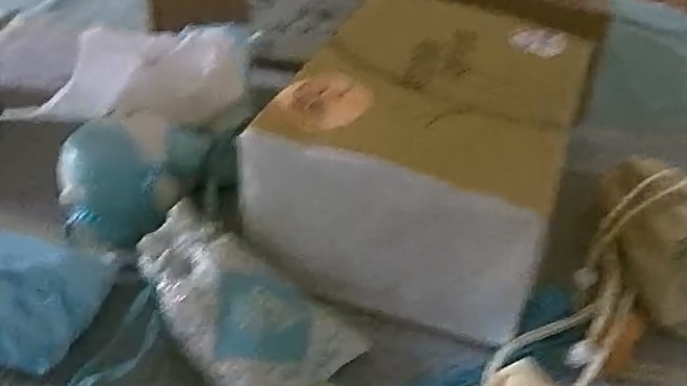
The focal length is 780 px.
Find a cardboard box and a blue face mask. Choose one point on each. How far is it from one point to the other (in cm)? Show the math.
Cardboard box: pixel (401, 176), depth: about 22.1 cm
Blue face mask: pixel (25, 298), depth: about 21.5 cm
Gap across the image: about 11.6 cm
Depth gap = 22.1 - 21.5 = 0.6 cm
Straight-line distance = sqrt(gap across the image^2 + depth gap^2) = sqrt(11.6^2 + 0.6^2) = 11.6 cm
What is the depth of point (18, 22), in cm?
40.5
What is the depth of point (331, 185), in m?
0.231
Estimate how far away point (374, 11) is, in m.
0.298
